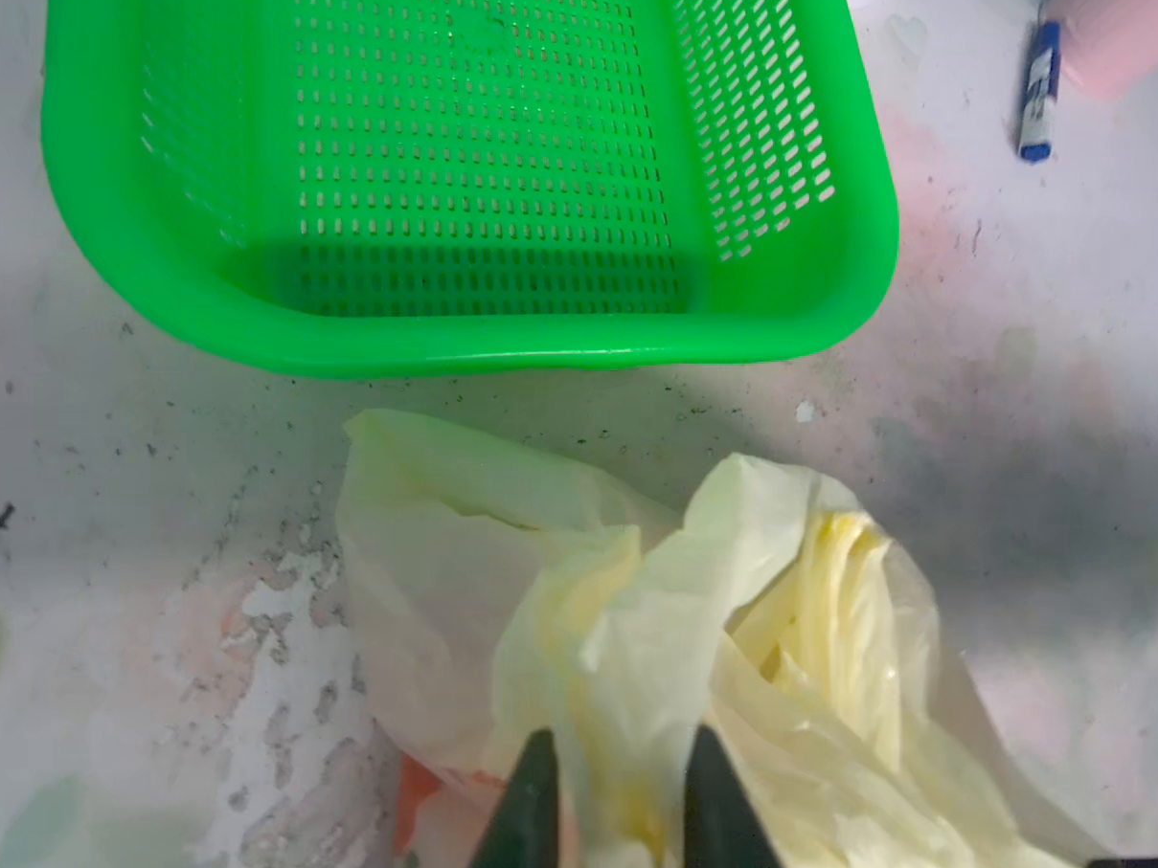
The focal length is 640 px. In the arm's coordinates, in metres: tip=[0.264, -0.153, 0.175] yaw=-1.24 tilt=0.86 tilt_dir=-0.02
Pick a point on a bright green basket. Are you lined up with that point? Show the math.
Bright green basket: at (459, 115)
Going straight down, the gripper lands at: (611, 758)
Offset right in the picture ≈ -0.013 m
Offset up in the picture ≈ 0.227 m
Picture right, in the arm's axes = (cos(yaw), sin(yaw)) = (cos(-1.24), sin(-1.24)) = (0.325, -0.946)
Picture up, in the arm's axes = (-sin(yaw), cos(yaw)) = (0.946, 0.325)
Move = offset right · picture right + offset up · picture up = -0.013 · (0.325, -0.946) + 0.227 · (0.946, 0.325) = (0.211, 0.086) m
Target = tip + move = (0.264, -0.153) + (0.211, 0.086) = (0.475, -0.067) m
Distance to move = √(0.211² + 0.086²) = 0.228 m
Lined up (within 0.02 m)? 0.228 ≥ 0.02, so no
